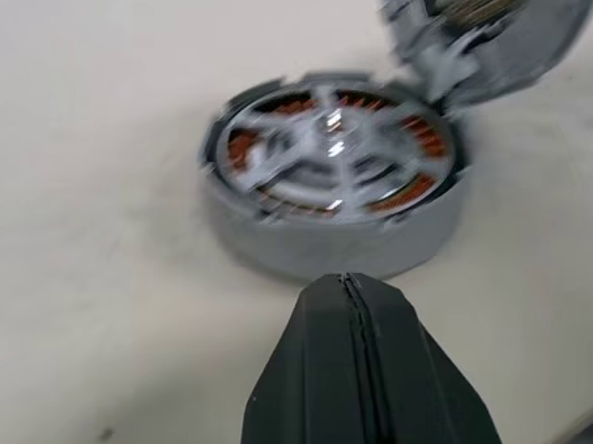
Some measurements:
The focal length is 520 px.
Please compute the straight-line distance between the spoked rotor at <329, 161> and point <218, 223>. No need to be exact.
About 4 cm
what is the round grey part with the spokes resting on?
a pale, off-white surface
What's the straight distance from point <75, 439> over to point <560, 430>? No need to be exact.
About 12 cm
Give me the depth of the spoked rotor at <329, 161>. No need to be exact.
About 16 cm
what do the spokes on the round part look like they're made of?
shiny metal
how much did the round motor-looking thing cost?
can't tell from the photo
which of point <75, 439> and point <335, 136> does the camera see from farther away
Point <335, 136>
